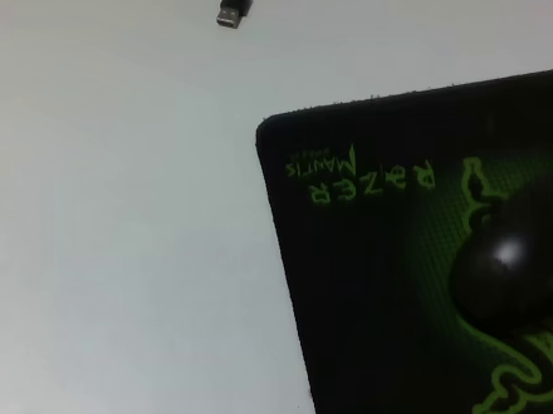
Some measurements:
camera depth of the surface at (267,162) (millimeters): 436
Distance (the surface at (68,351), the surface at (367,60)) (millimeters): 251
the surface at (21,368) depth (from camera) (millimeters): 372
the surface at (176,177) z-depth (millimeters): 433
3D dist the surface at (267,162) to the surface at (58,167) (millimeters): 120
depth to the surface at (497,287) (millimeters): 367
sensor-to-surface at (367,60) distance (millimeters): 480
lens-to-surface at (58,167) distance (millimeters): 439
